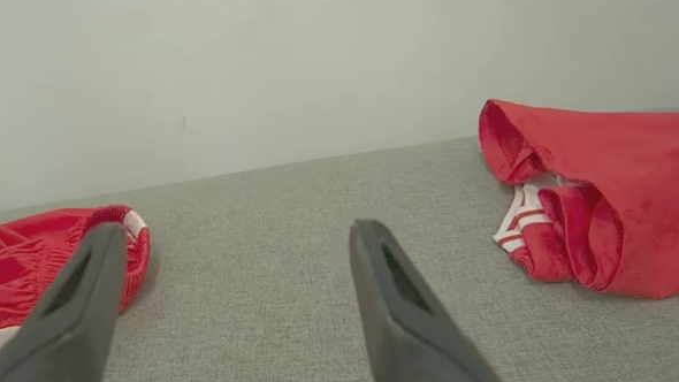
the surface at (493, 154) camera depth = 40.9 centimeters
greater camera distance (the surface at (567, 158), the surface at (634, 35)) = The surface at (634, 35)
the surface at (567, 158) to the surface at (590, 27) dist = 31.7 centimeters
